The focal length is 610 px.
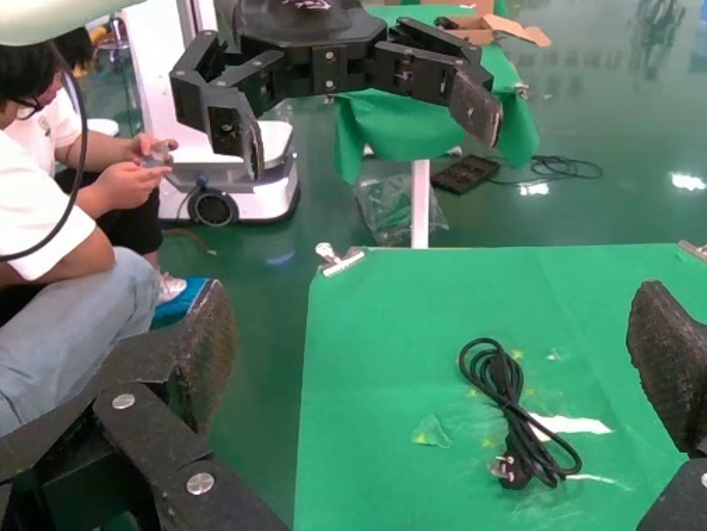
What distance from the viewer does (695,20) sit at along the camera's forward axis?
412.9 centimetres

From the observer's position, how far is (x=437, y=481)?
0.580 metres

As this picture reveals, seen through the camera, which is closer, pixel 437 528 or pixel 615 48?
pixel 437 528

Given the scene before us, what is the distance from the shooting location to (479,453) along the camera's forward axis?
0.603 meters

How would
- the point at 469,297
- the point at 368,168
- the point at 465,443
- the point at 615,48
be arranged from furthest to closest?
the point at 615,48 → the point at 368,168 → the point at 469,297 → the point at 465,443

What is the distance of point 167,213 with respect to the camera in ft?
7.856

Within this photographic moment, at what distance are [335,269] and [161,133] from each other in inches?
61.35

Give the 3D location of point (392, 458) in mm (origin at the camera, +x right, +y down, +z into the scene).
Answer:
(39, 190, 603)

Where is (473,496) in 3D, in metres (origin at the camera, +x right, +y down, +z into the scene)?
(0.113, 0.215, 0.564)

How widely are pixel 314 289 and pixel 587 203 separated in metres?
1.855

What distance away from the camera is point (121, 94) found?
3.463 metres

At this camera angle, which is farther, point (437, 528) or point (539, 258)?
point (539, 258)

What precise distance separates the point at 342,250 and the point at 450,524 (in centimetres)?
177.1

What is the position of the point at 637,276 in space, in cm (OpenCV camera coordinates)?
(39.6, 1.6, 82.7)

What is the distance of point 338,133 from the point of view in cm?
180.1

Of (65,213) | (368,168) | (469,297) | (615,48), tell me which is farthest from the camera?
(615,48)

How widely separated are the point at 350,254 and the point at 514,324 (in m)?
0.269

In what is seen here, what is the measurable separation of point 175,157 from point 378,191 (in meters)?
0.788

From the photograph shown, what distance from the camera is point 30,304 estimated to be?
1059 millimetres

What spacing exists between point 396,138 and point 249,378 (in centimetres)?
81.3

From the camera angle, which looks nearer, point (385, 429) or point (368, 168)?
point (385, 429)

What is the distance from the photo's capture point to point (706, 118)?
2955 mm

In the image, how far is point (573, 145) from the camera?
2.779 m
